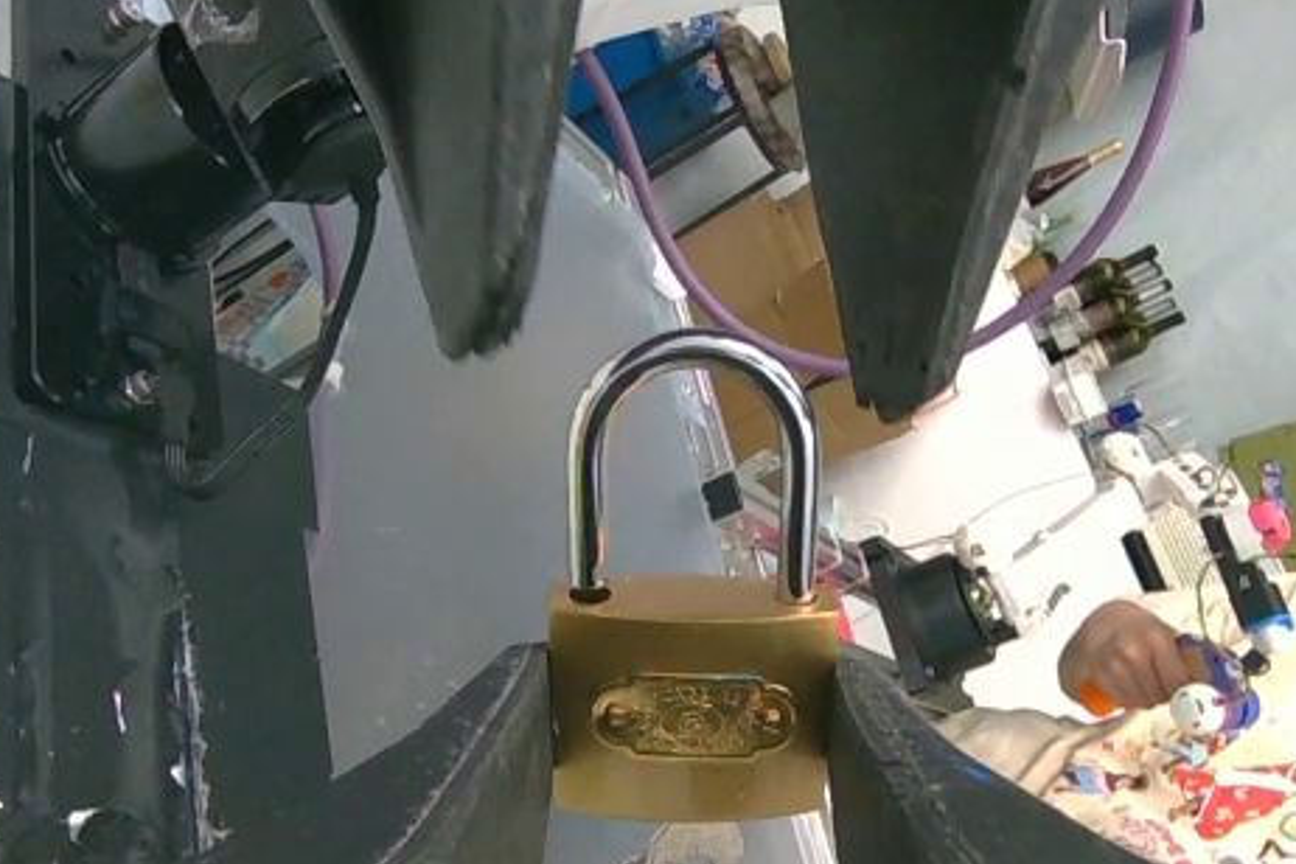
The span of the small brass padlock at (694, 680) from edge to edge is 3.1 cm.
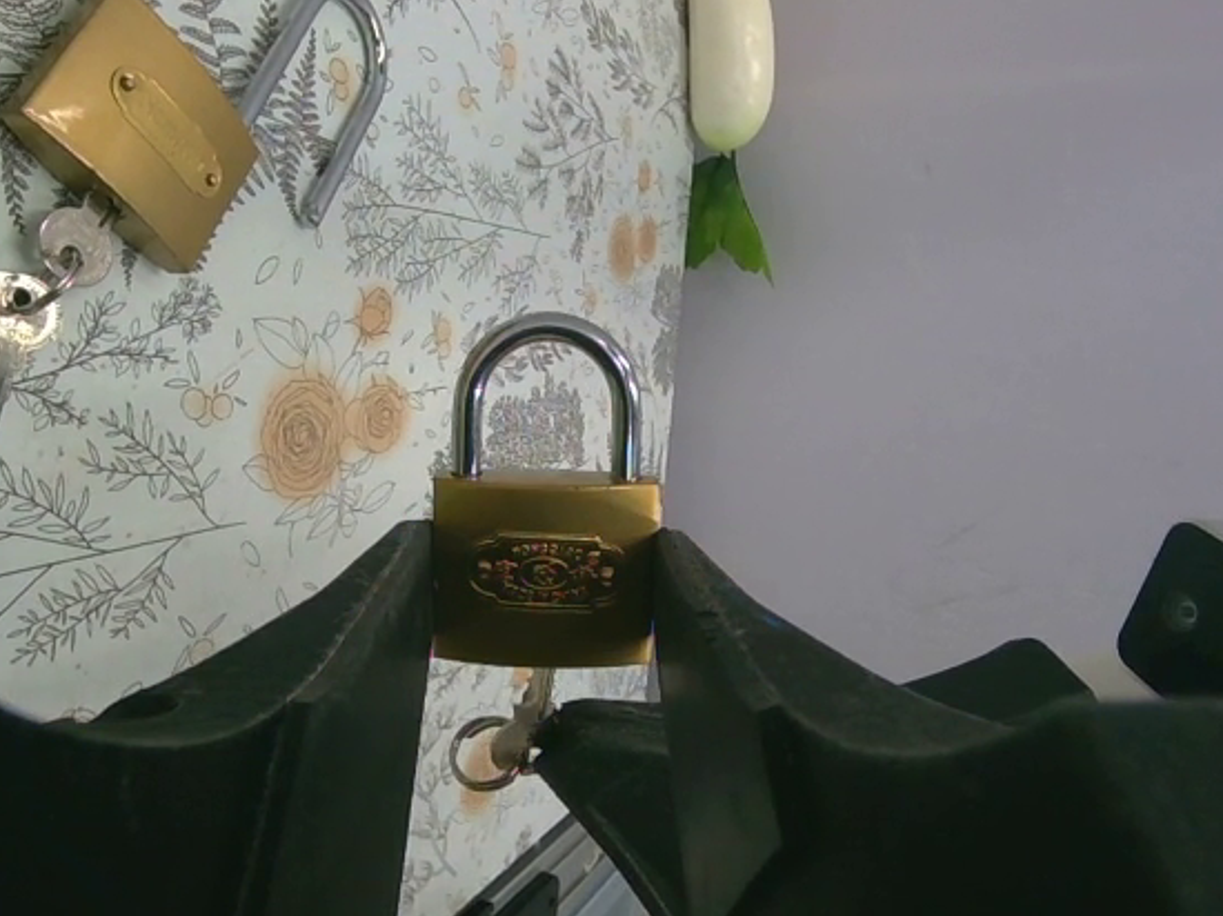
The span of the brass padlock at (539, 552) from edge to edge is 3.5 cm.
